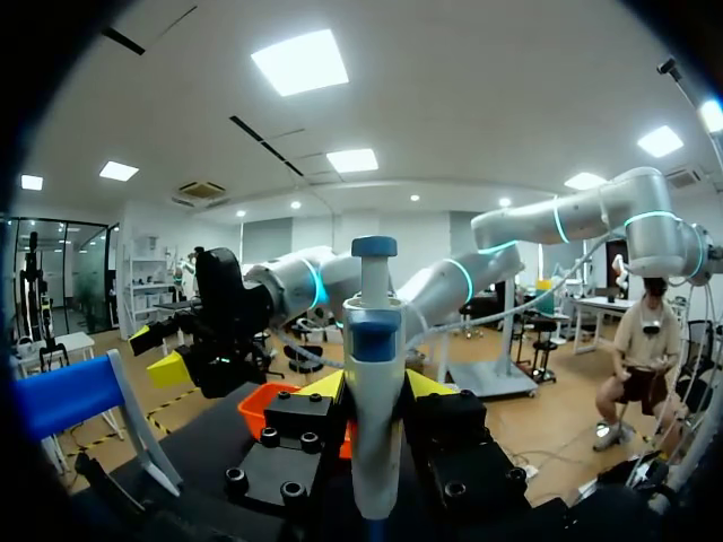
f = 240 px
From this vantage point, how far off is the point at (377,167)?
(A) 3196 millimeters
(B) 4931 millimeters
(A) 3196 millimeters
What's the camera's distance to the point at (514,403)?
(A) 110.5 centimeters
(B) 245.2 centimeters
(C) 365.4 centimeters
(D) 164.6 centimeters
(D) 164.6 centimeters
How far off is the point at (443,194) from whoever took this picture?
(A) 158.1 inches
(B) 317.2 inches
(A) 158.1 inches
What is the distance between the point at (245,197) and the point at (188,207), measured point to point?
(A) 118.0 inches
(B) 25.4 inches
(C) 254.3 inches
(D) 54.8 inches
(D) 54.8 inches
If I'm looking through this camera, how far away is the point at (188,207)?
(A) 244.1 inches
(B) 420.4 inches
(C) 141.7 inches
(C) 141.7 inches
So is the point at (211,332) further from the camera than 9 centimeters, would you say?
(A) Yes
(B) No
(A) Yes
